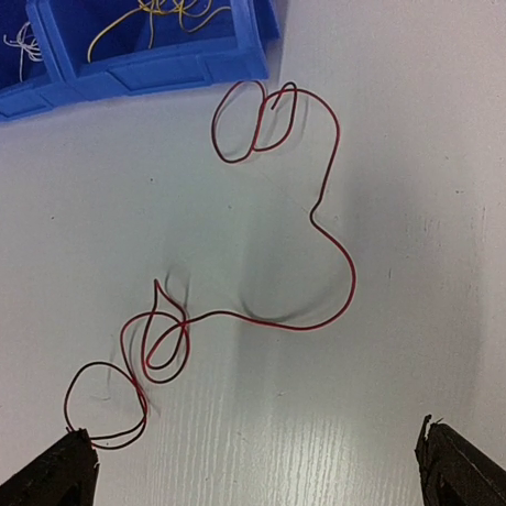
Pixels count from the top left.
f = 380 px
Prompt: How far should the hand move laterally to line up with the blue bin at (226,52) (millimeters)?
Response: Something like 17mm to the left.

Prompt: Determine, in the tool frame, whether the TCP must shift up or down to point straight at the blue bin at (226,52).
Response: Go up.

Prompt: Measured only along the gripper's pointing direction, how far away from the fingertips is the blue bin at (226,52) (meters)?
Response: Roughly 0.185m ahead of the tips.

